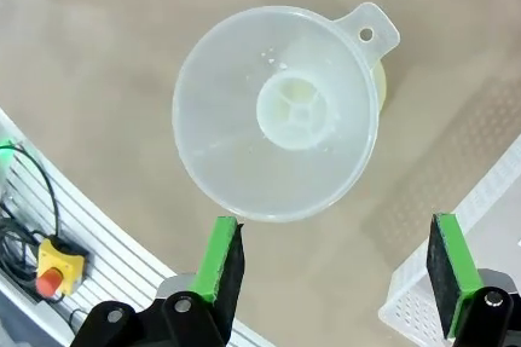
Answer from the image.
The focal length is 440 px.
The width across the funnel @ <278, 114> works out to 3.8 in.
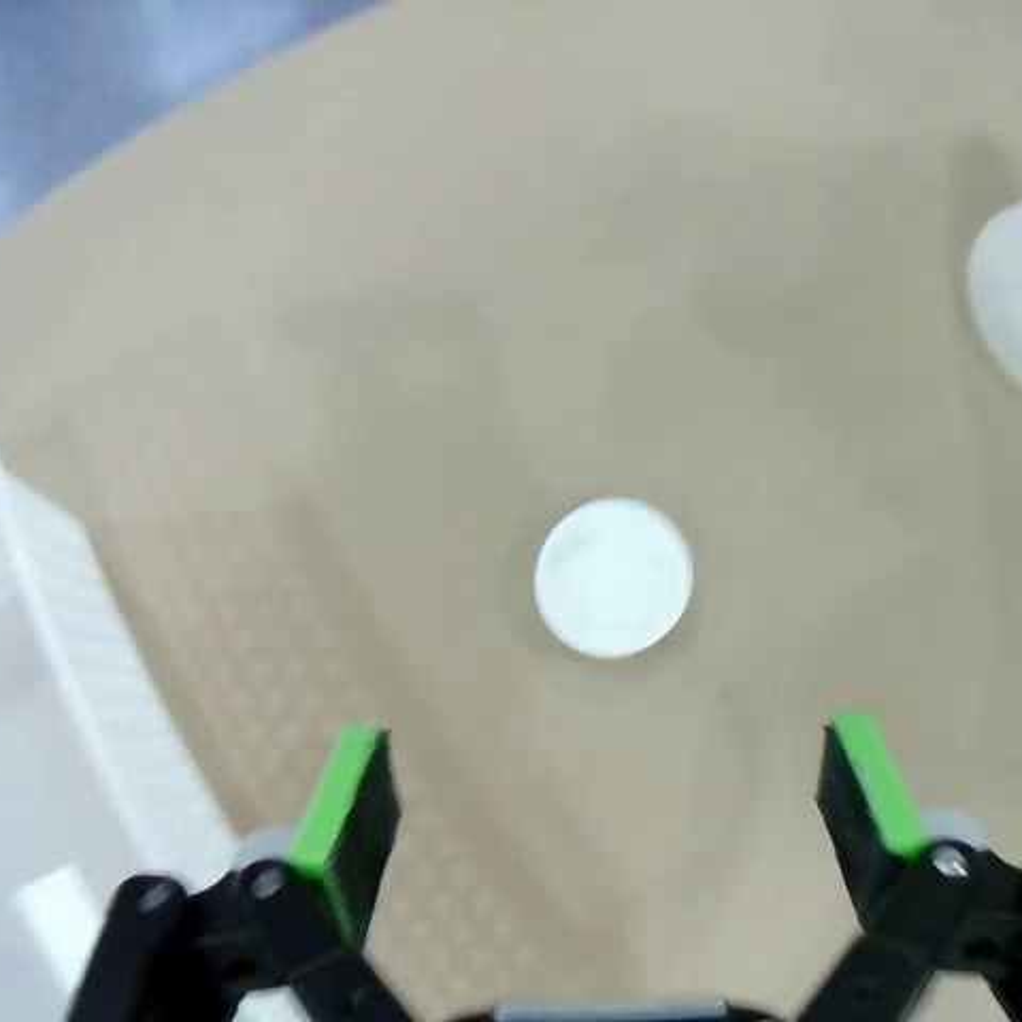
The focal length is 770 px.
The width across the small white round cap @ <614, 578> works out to 2.2 in.
